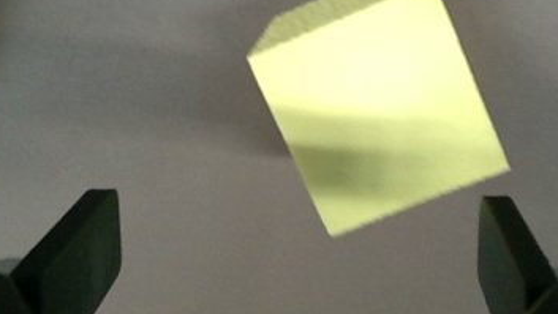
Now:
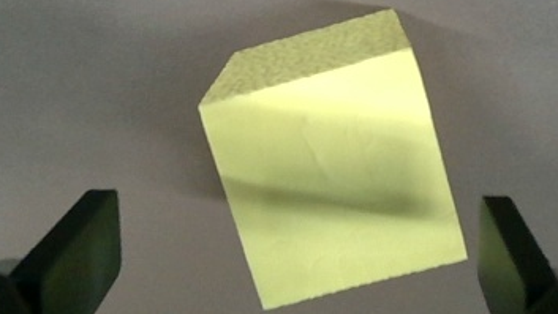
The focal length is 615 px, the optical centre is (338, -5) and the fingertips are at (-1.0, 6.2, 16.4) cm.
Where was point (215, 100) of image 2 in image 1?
[262, 50]
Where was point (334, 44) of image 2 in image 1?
out of view
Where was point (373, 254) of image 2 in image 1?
[423, 175]
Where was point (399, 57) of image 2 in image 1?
out of view
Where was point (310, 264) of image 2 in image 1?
[367, 190]
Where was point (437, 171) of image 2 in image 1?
[470, 92]
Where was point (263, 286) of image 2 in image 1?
[327, 215]
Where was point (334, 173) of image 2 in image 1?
[376, 106]
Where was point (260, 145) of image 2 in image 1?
[306, 87]
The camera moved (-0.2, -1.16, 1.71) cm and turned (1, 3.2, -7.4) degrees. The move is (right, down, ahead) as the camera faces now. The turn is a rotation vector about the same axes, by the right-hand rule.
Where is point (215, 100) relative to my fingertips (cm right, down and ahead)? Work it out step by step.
In image 1: (262, 50)
Lens distortion: small
Without the rotation = (262, 50) rotated by (-1, -3.2, 7.4) degrees = (220, 49)
Shift in y = 49 - 100 = -51 px
Pixels from centre = 49 - (-5) = 54 px
Depth = (focal length * move down - pixels from centre * move ahead) / shift = (615 * (-1.16) - 54 * 1.71) / (-51) = (-713.4 - 92.34) / (-51) = -805.74 / (-51) = 15.8 cm
Right of the camera = (x - centre x) * depth / focal length = (215 - 338) * 15.8 / 615 = -3.2 cm
Down from the camera = (y - centre y) * depth / focal length = (100 - (-5)) * 15.8 / 615 = 2.7 cm
From the fingertips = (right, down, depth) - fingertips = (-3.2, 2.7, 15.8) - (-1.0, 6.2, 16.4) = (-2.2, -3.5, -0.6) cm
Between the fingers? no
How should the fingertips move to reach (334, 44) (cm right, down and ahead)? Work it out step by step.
In image 1: out of view, so can't triangulate
Depth ~ 18.9 cm
Right of the camera = (x - centre x) * depth / focal length = (334 - 338) * 18.9 / 615 = -0.1 cm
Down from the camera = (y - centre y) * depth / focal length = (44 - (-5)) * 18.9 / 615 = 1.5 cm
From the fingertips = (right, down, depth) - fingertips = (-0.1, 1.5, 18.9) - (-1.0, 6.2, 16.4) = (0.9, -4.7, 2.5) cm
Between the fingers? no
